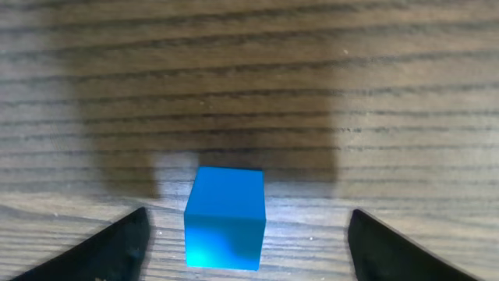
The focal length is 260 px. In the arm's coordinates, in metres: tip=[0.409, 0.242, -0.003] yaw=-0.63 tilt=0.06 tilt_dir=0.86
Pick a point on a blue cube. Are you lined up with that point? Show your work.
Blue cube: at (226, 217)
Spot straight below the gripper: (249, 221)
Offset right in the image ~ -0.007 m
Offset up in the image ~ 0.015 m
Image right, in the arm's axes = (cos(yaw), sin(yaw)) = (cos(-0.63), sin(-0.63)) = (0.808, -0.589)
Image up, in the arm's axes = (-sin(yaw), cos(yaw)) = (0.589, 0.808)
Move = offset right * image right + offset up * image up = -0.007 * (0.808, -0.589) + 0.015 * (0.589, 0.808) = (0.003, 0.016) m
Target = tip + move = (0.409, 0.242) + (0.003, 0.016) = (0.412, 0.258) m
Distance to move = sqrt(0.003**2 + 0.016**2) = 0.016 m
Lined up (within 0.02 m)? 0.016 < 0.02, so yes
